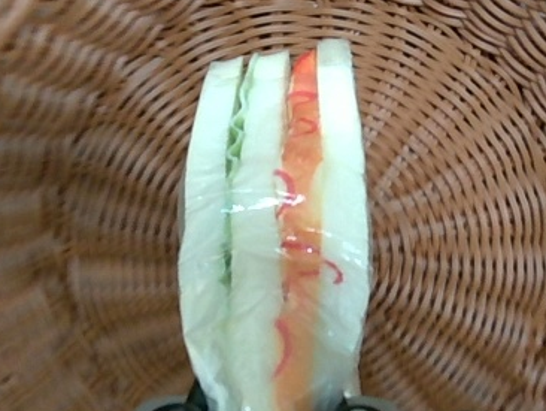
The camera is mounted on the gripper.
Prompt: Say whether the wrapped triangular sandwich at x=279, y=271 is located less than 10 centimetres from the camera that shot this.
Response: No

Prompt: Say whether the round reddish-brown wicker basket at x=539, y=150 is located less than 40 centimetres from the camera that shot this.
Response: Yes

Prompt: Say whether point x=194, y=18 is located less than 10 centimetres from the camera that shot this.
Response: No

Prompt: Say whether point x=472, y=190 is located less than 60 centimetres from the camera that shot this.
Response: Yes

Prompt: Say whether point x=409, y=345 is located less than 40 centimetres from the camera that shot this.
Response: Yes

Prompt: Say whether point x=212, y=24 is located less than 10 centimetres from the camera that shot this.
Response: No

